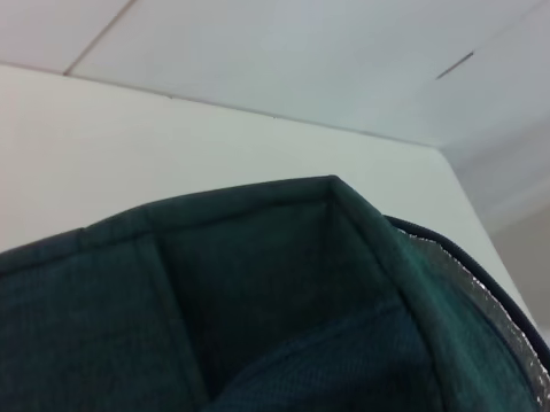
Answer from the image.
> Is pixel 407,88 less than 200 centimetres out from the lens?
yep
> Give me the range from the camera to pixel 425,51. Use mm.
The camera is 625 millimetres from pixel 425,51.
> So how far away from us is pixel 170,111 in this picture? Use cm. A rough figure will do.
That's 53 centimetres.
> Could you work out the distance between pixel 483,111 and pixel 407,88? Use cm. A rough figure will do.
They're about 19 centimetres apart.
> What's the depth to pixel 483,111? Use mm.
835 millimetres or so.
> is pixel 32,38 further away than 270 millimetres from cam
yep
